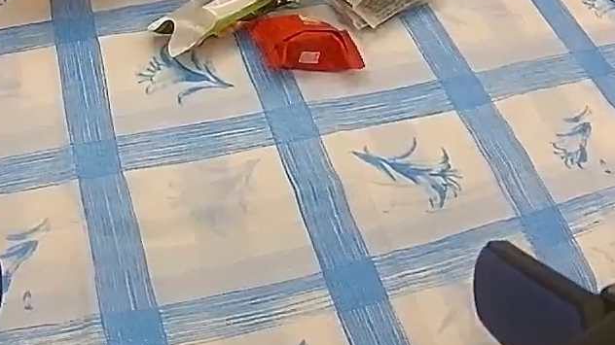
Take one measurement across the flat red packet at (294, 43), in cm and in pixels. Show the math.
Actual span: about 6.6 cm
Edge pixels: (253, 43), (355, 43)
Span in the image = 355 - 253 = 102 px
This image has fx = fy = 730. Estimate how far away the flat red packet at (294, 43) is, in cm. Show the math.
Distance from the camera = focal length * actual span / span in the image = 730 * 6.6 / 102 = 47.2 cm
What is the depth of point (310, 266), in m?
0.37
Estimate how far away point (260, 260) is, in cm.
36.9
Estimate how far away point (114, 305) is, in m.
0.35
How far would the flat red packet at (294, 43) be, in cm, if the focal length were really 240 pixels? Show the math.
Distance from the camera = focal length * actual span / span in the image = 240 * 6.6 / 102 = 15.5 cm
